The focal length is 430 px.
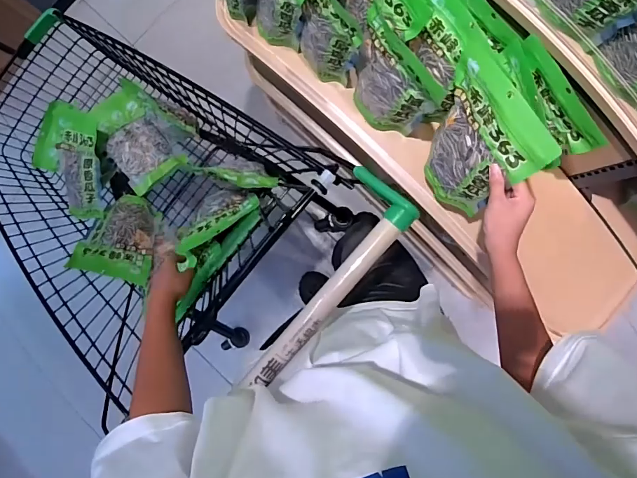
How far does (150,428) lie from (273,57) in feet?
2.110

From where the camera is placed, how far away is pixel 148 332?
0.506 metres

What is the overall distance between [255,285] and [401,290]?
83.9 centimetres

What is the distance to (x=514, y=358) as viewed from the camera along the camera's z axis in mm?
442

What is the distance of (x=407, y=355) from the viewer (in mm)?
375

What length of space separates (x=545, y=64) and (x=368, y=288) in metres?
0.412

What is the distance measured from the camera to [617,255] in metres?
0.661

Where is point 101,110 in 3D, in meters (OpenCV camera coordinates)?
(-0.511, -0.314, 0.897)

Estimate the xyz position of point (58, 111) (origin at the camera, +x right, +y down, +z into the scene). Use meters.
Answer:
(-0.616, -0.318, 0.860)

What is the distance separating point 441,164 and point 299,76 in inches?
12.08

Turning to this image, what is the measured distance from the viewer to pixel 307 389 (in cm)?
36.9

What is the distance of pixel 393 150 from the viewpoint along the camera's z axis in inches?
30.60

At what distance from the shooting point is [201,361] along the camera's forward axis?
128.6cm

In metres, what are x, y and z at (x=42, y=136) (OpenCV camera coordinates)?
(-0.689, -0.276, 0.901)

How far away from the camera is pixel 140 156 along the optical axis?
0.886 m

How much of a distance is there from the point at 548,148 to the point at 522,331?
0.707 feet

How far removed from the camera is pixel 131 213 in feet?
2.976
